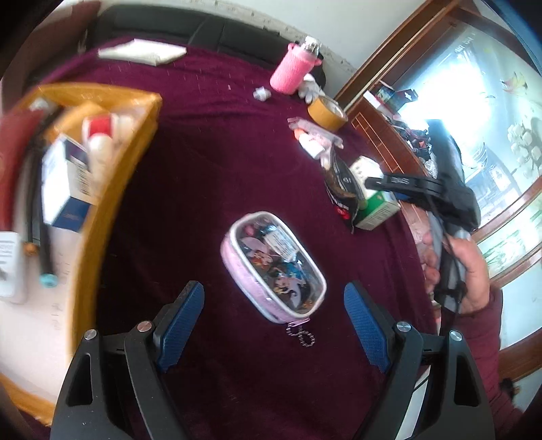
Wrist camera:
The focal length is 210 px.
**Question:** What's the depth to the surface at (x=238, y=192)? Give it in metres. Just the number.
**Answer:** 0.220

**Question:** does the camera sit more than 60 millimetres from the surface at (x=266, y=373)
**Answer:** Yes.

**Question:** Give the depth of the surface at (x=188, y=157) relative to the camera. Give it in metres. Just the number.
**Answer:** 0.209

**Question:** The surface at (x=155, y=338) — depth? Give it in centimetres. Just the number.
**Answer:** 6.3

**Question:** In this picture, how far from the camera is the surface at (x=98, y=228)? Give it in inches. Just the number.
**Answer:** 4.1

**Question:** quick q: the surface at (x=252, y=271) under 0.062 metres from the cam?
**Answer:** No.

